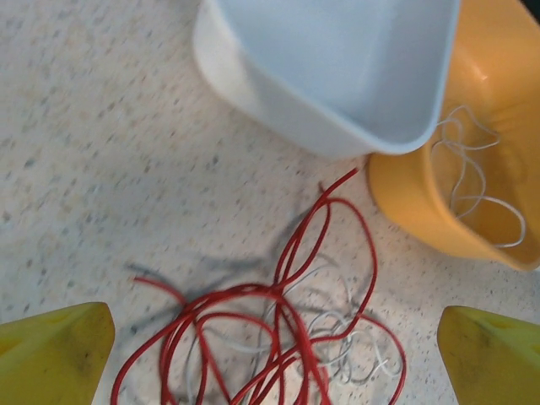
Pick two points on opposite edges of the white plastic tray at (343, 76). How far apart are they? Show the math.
Real span ~ 15.6 cm
Opposite edges: (206, 78), (445, 78)
Span in the image = 445 - 206 = 239 px
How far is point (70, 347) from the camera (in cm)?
7.6
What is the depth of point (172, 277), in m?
0.182
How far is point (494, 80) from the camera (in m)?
0.354
